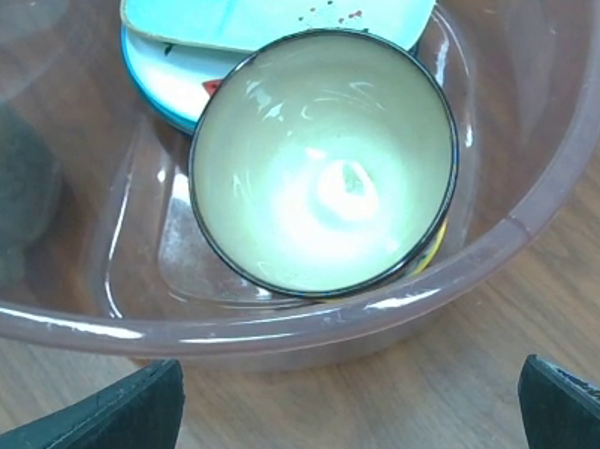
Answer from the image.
Sideways, where's the plastic bin at (18, 14) compared to the fingertips, in metres?
=> 0.202 to the left
Estimate how much forward motion is left before the fingertips draw even with the plastic bin at (18, 14). Measure in metres. Leave out the unit.
=> 0.276
